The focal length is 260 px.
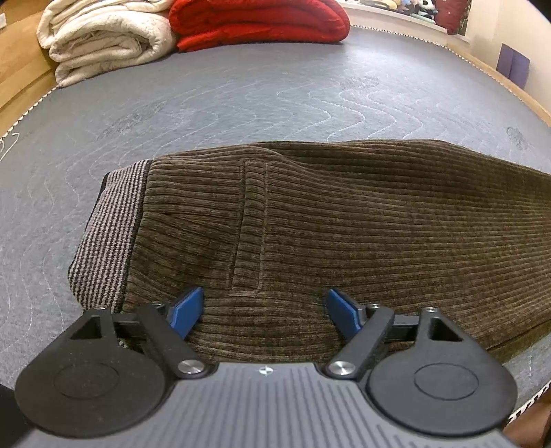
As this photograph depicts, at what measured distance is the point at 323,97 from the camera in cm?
36.9

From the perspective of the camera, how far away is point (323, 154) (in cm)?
19.4

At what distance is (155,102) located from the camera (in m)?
0.391

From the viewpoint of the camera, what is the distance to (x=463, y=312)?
0.144m

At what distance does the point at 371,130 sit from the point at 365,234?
199mm

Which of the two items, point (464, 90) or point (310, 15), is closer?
point (464, 90)

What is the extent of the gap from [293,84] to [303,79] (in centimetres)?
3.6

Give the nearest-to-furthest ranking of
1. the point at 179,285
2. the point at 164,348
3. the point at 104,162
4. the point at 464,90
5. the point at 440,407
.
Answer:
the point at 440,407 → the point at 164,348 → the point at 179,285 → the point at 104,162 → the point at 464,90

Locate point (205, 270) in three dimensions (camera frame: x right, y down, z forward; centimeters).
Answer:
(-4.2, 2.7, 16.7)

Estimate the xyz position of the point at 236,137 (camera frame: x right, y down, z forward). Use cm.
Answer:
(-3.9, -11.1, 29.5)

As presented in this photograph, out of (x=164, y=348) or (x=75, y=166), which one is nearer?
(x=164, y=348)

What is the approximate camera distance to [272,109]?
1.117ft

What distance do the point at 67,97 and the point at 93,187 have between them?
648 mm

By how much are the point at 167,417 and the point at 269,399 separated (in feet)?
0.078

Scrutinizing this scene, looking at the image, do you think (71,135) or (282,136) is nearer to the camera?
(282,136)

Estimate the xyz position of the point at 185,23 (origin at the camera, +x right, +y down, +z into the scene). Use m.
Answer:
(-0.258, -0.647, 0.582)

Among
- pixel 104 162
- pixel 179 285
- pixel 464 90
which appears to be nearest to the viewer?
pixel 179 285

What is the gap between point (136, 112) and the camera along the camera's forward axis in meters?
0.372

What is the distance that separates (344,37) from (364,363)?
36.25 inches

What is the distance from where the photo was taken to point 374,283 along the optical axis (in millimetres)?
160

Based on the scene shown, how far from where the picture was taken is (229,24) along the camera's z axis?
610mm

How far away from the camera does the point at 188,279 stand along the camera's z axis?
163mm

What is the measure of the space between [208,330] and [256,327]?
0.028 m
